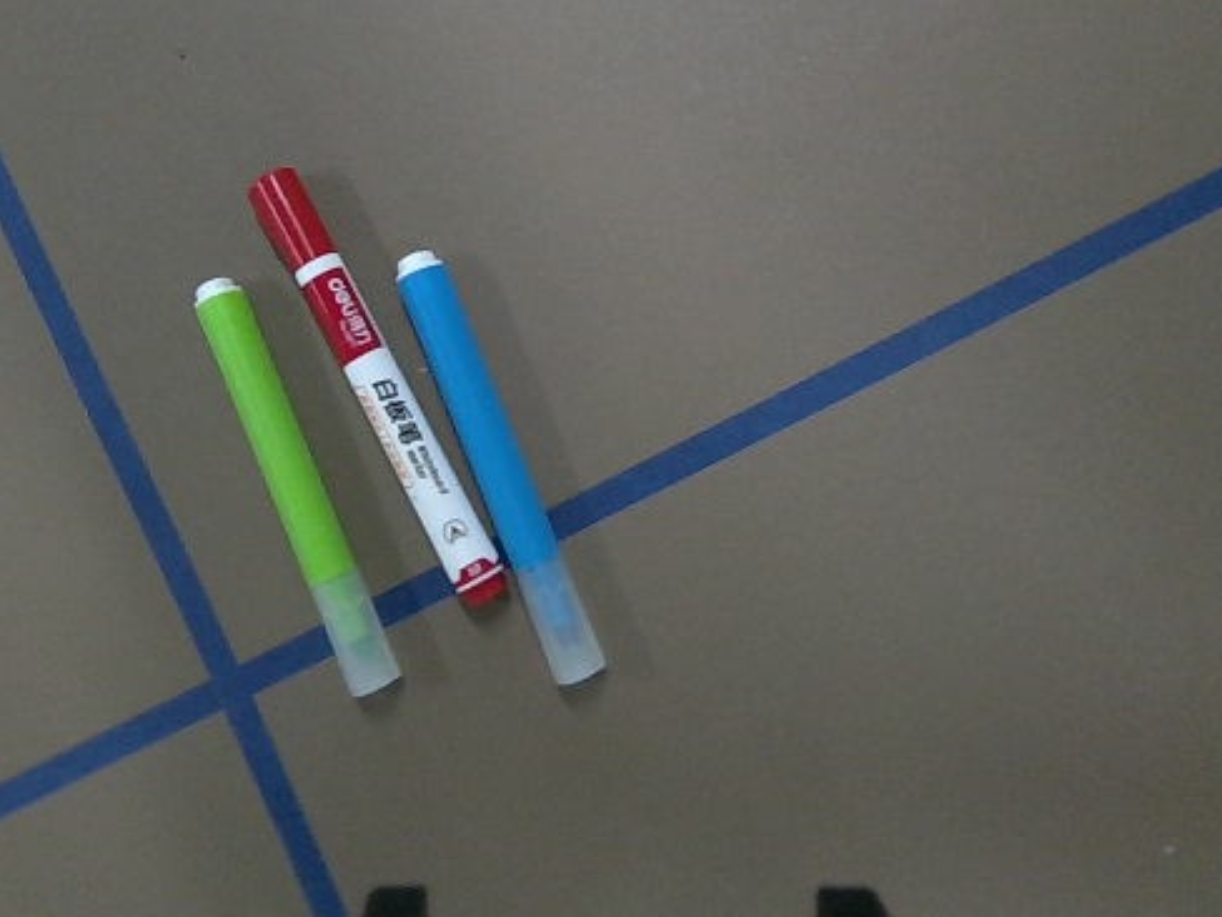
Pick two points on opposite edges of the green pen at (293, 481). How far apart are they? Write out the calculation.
Actual size: about 13.0 cm
Opposite edges: (212, 282), (377, 688)
Size in the image = sqrt((377 - 212)^2 + (688 - 282)^2) = 438 px
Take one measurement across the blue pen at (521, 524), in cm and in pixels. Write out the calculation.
Actual size: about 13.5 cm
Opposite edges: (414, 255), (583, 678)
Size in the image = sqrt((583 - 414)^2 + (678 - 255)^2) = 456 px
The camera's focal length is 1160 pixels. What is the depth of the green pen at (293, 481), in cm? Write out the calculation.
Depth = focal length * actual size / size in the image = 1160 * 13.0 / 438 = 34.4 cm
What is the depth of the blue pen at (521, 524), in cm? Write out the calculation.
Depth = focal length * actual size / size in the image = 1160 * 13.5 / 456 = 34.3 cm
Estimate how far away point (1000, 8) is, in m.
0.35
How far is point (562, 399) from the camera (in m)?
0.35
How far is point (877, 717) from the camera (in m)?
0.33
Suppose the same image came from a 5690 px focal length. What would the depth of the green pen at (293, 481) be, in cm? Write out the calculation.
Depth = focal length * actual size / size in the image = 5690 * 13.0 / 438 = 168.9 cm
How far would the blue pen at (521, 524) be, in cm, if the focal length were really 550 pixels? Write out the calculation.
Depth = focal length * actual size / size in the image = 550 * 13.5 / 456 = 16.3 cm
